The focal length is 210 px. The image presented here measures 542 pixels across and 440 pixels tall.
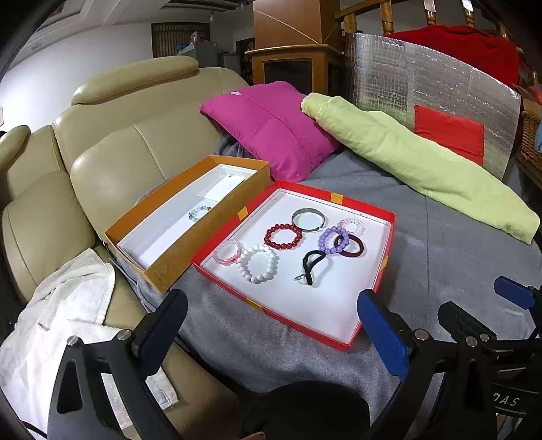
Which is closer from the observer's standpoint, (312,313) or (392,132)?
(312,313)

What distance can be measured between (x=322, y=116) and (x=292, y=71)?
1.881 ft

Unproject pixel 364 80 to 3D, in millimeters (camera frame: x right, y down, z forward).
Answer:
(485, -788, 786)

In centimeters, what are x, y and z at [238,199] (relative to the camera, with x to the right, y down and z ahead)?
(-6.4, -6.5, 40.6)

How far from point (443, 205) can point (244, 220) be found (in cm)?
52.3

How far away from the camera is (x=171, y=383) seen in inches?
7.91

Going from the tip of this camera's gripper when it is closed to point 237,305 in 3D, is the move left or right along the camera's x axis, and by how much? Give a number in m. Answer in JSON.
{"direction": "left", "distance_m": 0.048}

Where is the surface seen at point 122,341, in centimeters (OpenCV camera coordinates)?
(-5.7, 4.2, 5.6)

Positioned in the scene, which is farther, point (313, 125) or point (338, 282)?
point (313, 125)

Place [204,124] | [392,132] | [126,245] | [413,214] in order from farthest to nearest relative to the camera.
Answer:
1. [204,124]
2. [392,132]
3. [413,214]
4. [126,245]

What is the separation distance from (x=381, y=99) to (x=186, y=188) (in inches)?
40.94

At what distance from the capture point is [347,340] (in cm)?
21.8

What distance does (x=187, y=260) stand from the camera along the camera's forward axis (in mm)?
328

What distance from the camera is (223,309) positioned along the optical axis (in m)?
0.282

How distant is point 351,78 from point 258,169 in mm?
878

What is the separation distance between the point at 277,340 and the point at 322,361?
6.3cm

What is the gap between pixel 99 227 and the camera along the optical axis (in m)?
0.411

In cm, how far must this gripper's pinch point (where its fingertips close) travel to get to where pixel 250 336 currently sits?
16.0

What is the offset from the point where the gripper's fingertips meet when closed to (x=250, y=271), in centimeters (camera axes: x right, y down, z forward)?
(-3.0, 2.6, 18.3)

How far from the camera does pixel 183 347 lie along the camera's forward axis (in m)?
0.282

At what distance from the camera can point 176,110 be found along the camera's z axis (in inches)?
21.11

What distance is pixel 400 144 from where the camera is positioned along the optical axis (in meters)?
0.443

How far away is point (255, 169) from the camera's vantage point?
496mm

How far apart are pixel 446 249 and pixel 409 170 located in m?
0.237

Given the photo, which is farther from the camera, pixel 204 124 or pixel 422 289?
pixel 204 124

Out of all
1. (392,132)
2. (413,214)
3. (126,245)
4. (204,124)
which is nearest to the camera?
(126,245)

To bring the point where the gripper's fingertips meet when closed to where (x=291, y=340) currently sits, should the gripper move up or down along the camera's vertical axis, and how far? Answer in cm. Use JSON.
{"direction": "down", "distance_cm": 10.0}
